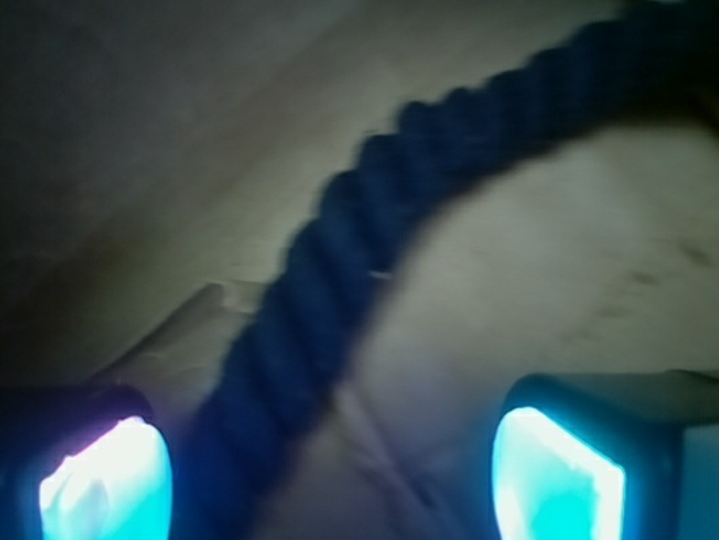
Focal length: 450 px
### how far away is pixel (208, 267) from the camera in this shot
8.7 centimeters.

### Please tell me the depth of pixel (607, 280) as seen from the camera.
9.4 centimeters.

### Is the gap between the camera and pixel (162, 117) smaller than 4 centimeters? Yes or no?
No.

